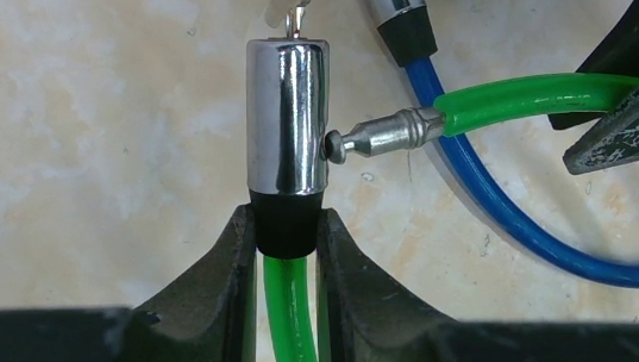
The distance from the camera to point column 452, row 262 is 26 centimeters.
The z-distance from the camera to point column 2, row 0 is 22 centimeters.
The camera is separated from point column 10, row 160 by 23 centimeters.
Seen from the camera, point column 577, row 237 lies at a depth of 27 centimeters.
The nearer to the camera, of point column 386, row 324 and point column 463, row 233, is point column 386, row 324.
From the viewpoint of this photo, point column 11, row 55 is 23 centimeters away.
